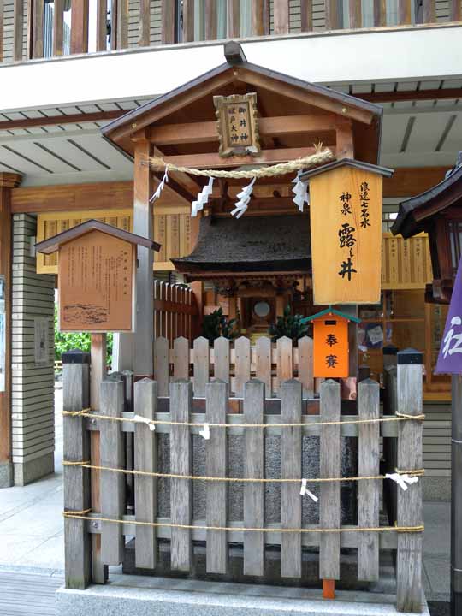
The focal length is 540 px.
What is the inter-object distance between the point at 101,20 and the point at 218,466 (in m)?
5.58

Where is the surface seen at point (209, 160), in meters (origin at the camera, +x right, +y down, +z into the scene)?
(-0.20, -1.34, 4.93)

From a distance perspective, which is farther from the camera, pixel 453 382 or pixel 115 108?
pixel 115 108

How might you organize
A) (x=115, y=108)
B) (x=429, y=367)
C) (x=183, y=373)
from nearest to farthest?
(x=183, y=373), (x=115, y=108), (x=429, y=367)

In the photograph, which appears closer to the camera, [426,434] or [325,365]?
[325,365]

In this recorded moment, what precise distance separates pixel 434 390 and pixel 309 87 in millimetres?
5182

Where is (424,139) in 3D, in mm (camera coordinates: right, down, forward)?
(2596, -2264, 7262)

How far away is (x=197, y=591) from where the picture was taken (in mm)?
4023

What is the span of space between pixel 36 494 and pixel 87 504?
5.06 meters

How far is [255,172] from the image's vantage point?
474cm

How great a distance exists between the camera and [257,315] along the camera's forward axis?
22.4 feet

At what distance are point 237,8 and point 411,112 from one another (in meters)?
2.36

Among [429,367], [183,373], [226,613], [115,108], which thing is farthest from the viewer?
[429,367]

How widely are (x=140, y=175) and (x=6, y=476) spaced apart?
634 centimetres

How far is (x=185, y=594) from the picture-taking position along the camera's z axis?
396 centimetres

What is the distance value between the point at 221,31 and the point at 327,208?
532 cm

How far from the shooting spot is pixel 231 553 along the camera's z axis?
4.27 metres

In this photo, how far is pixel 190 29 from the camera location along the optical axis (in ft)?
21.2

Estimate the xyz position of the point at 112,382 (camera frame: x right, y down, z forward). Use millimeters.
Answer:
(-890, 562, 4070)

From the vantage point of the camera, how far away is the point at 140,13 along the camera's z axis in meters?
6.48

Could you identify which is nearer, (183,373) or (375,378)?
(183,373)

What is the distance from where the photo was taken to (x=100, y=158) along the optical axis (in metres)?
8.08

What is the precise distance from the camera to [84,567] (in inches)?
160
